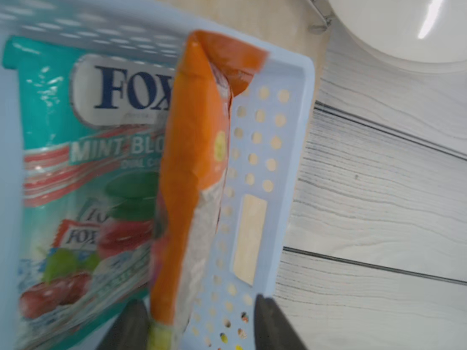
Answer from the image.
1. Which side of the fingers is the teal plastic candy bag at (82, 180) on, and how far over in centimetres? A rough figure will do.
6 centimetres to the left
2. Would the jaws have to travel up or down in the wrist-cam image to be aimed directly at the upended orange bag at (193, 157)?
Up
3. vertical offset, wrist-cam image, gripper line to the teal plastic candy bag at (82, 180)
I need it in centimetres. A rough figure will do.
1 centimetre up
